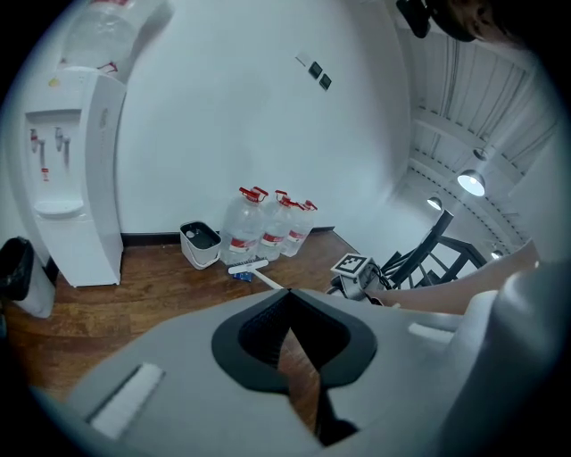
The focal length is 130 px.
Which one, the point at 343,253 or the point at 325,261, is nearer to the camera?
the point at 325,261

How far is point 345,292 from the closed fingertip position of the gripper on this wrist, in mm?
201

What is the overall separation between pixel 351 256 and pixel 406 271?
183.9cm

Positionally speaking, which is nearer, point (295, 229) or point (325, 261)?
point (295, 229)

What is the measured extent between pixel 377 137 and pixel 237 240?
2.13m

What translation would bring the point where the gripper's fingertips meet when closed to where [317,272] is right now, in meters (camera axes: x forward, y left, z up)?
(1.113, -0.270, -0.402)

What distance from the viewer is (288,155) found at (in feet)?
2.99

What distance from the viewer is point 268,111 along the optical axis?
0.63 meters

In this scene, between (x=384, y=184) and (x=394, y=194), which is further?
(x=394, y=194)

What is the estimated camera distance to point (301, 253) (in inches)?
54.11

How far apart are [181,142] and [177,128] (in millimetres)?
72

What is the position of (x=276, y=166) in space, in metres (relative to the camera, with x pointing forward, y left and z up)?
(0.905, 0.082, 0.412)

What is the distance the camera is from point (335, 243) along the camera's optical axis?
2039 mm

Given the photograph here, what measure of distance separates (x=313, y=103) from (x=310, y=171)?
55.5 centimetres

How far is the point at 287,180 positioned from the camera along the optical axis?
1051mm

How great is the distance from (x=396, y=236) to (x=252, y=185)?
511.8 centimetres

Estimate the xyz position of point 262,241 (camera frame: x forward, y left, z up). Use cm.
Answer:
(97.4, 18.4, -12.2)

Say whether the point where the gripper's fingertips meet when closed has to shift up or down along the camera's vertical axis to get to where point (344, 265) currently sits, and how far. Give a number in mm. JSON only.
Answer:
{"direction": "down", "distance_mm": 40}

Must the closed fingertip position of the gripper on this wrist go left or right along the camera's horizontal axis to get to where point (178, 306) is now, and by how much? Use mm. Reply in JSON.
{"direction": "left", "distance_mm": 537}

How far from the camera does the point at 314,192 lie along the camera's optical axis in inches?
53.45

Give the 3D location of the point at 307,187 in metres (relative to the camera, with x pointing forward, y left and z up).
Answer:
(1.247, -0.185, 0.352)

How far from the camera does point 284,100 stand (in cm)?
62.9

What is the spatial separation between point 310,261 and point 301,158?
3.175ft

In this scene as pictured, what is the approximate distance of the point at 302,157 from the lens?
3.247 ft

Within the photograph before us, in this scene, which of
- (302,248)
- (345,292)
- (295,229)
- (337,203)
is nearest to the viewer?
(345,292)

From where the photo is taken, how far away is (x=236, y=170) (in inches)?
29.85

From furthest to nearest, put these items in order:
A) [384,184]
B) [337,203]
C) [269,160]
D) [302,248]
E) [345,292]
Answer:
1. [384,184]
2. [337,203]
3. [302,248]
4. [269,160]
5. [345,292]
